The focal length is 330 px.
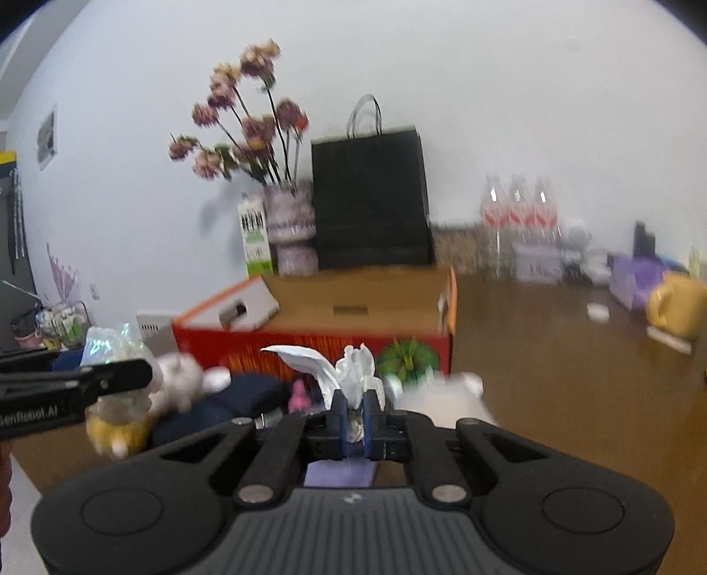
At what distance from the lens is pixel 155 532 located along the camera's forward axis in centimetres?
3.8

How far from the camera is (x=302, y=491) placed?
57 mm

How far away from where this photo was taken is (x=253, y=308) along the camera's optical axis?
52.3 centimetres

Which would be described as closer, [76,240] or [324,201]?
[324,201]

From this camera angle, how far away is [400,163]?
2.090 feet

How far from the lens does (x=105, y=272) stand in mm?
1253

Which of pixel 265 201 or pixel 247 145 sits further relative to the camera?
pixel 265 201

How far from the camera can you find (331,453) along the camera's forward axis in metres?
0.09

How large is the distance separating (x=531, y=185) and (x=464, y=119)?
225mm

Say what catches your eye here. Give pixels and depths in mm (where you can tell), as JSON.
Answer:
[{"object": "brown table", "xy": [552, 354], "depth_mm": 349}, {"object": "plush toy", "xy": [177, 385], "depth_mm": 264}, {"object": "open red box", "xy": [321, 345]}, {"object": "purple cloth", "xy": [338, 473], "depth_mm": 223}, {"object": "dark case", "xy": [230, 403], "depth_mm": 276}]

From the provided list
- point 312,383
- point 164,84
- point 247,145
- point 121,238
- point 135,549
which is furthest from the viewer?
point 121,238

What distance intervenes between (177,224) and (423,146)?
85.7 centimetres

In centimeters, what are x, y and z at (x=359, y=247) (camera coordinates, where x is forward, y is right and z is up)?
(73.6, 1.1, 16.2)

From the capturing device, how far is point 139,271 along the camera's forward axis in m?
1.16

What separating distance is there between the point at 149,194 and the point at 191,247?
303 millimetres

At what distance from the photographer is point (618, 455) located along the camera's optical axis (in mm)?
187

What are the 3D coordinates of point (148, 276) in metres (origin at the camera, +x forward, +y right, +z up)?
(1.157, -0.850, 0.176)

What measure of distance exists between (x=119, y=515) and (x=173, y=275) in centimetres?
126.0
